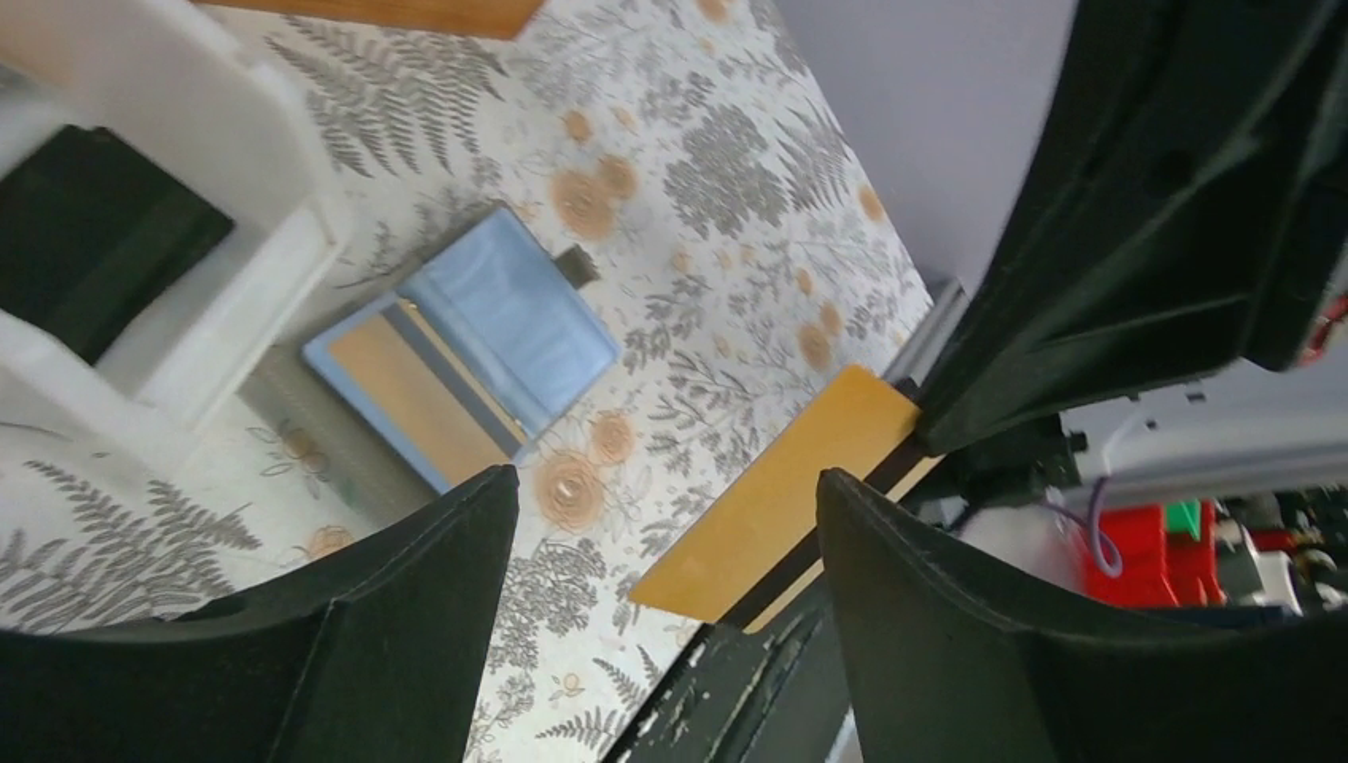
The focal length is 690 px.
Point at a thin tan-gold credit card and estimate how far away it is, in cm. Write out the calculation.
Position in the image: (741, 563)
Edges: (690, 616), (907, 399)
Size in pixels = √((907 - 690)² + (616 - 399)²) = 307 px
Actual size ≈ 8.4 cm
Distance from the camera = focal length · actual size / size in pixels = 690 · 8.4 / 307 = 18.9 cm
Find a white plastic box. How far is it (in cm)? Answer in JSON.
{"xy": [132, 67], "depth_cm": 22.5}
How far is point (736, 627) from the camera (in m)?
0.202
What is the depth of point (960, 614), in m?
0.074
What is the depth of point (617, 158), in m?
0.442
